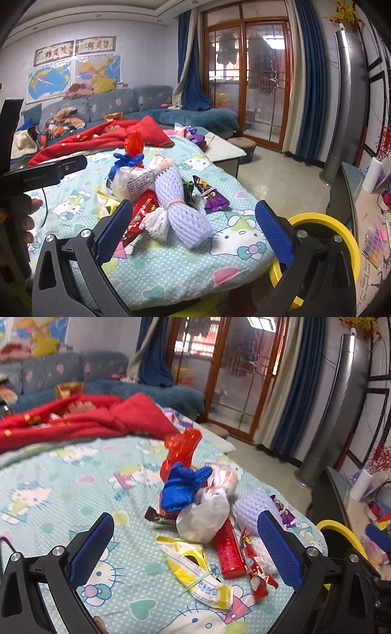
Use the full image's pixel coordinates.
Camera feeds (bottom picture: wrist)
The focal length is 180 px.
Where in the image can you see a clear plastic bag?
[203,519]

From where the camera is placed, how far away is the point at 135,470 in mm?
348

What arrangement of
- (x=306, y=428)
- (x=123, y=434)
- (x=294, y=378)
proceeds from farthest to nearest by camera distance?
(x=306, y=428)
(x=294, y=378)
(x=123, y=434)

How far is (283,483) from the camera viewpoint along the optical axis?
1619mm

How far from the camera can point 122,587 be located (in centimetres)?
15.9

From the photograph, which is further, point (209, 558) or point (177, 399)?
point (177, 399)

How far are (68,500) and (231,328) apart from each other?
273.1 cm

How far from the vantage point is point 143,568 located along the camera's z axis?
0.188 meters

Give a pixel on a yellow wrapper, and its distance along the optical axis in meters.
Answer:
[197,570], 0.179 meters

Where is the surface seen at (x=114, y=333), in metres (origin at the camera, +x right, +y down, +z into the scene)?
(-1.421, -2.554, 2.114)

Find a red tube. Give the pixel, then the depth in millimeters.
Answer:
[228, 550], 212 millimeters

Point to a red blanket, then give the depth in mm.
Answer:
(69, 422), 378 mm

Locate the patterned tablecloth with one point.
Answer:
(40, 513)

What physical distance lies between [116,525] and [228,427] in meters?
2.392

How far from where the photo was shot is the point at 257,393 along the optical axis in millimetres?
2083

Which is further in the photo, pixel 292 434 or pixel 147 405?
pixel 292 434

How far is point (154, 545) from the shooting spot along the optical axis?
0.728 feet

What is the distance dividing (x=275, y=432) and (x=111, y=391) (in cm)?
200.7

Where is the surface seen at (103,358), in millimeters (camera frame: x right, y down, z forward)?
(-1428, -1847, 2018)

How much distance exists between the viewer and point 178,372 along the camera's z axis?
7.961 feet

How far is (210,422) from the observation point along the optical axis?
2527mm

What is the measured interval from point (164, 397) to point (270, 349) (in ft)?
5.251

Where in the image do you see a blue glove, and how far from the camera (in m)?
(183, 485), 0.226 m
